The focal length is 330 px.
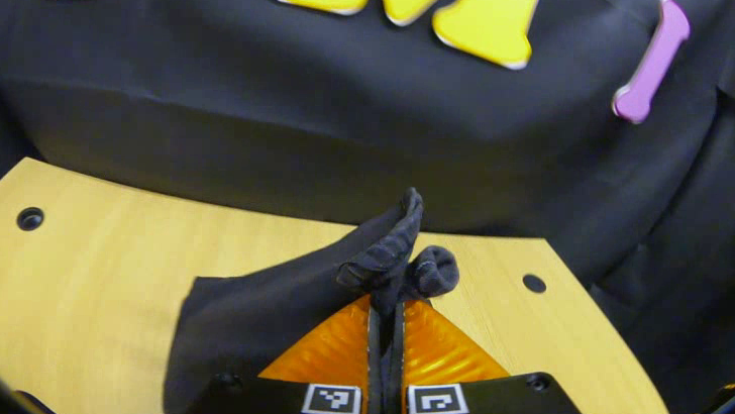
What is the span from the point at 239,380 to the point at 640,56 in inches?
20.56

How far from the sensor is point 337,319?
119mm

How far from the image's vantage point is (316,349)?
97 millimetres

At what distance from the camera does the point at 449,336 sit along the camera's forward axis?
10.0cm

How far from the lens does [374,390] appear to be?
77 millimetres

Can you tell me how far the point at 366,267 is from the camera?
0.13 metres

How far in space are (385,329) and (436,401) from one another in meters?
0.06

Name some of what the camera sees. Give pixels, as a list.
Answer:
- jeans [254, 308]
- tabletop [83, 253]

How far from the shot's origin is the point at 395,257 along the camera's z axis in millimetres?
130

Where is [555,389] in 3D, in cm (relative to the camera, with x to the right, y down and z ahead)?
(4.5, 5.5, 6.0)

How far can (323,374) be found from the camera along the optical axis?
0.277ft

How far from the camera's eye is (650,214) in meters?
0.47

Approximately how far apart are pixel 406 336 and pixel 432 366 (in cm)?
1.9

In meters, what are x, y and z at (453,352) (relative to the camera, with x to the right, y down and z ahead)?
(0.026, 0.053, 0.090)

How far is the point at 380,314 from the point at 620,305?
0.68 m
